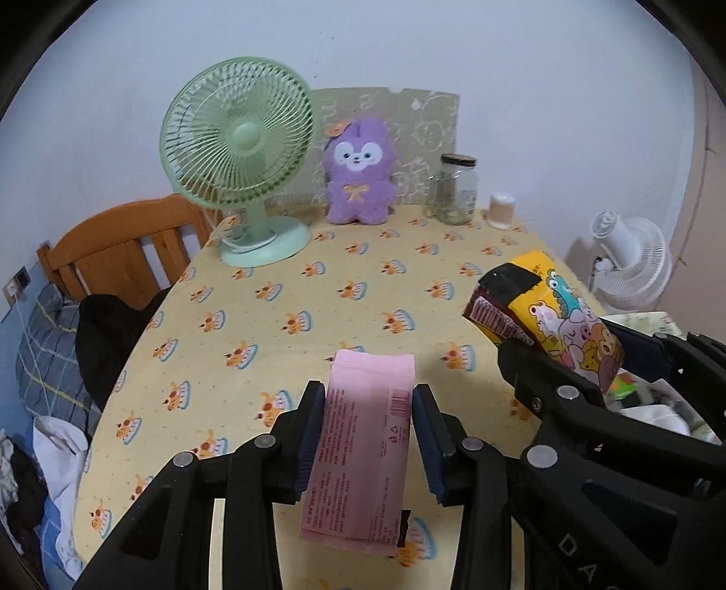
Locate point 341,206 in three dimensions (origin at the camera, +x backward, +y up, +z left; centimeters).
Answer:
(-49.8, 20.8, 4.6)

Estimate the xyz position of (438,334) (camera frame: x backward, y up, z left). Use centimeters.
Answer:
(-30.3, -1.9, -8.0)

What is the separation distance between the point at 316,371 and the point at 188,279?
1.006 feet

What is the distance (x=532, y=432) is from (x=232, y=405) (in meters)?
0.28

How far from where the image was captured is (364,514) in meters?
0.09

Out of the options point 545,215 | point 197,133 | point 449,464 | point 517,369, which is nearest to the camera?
point 449,464

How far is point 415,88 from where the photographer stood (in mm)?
426

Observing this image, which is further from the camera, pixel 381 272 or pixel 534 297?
pixel 381 272

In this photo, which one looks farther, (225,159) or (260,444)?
(225,159)

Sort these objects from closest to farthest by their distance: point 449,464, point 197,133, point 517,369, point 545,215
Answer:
point 449,464 < point 517,369 < point 197,133 < point 545,215

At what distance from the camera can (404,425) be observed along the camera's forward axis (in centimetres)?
10.7

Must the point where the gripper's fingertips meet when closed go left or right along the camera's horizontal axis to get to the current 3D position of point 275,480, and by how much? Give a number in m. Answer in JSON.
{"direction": "left", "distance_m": 0.024}

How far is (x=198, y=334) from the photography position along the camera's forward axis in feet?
1.01

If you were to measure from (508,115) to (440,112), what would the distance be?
0.558 ft

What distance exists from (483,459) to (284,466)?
2.16 inches

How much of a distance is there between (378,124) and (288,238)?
0.963 ft

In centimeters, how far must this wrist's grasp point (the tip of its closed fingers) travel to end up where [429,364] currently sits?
15.6

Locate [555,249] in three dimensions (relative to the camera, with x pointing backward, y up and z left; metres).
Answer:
(-0.687, 0.204, -0.573)

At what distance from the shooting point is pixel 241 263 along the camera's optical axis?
1.382 feet

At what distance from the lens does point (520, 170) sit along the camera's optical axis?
0.54 metres

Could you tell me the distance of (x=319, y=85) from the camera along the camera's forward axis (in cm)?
41.5

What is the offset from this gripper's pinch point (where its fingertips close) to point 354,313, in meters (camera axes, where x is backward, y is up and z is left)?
(-0.200, 0.039, 0.013)

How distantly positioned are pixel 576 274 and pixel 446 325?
0.77m

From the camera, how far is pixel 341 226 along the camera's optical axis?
0.52 meters

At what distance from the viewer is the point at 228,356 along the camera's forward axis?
282 millimetres

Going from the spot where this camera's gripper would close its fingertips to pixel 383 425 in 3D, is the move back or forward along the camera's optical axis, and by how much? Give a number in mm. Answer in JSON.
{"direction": "back", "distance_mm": 24}

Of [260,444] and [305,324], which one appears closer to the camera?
[260,444]
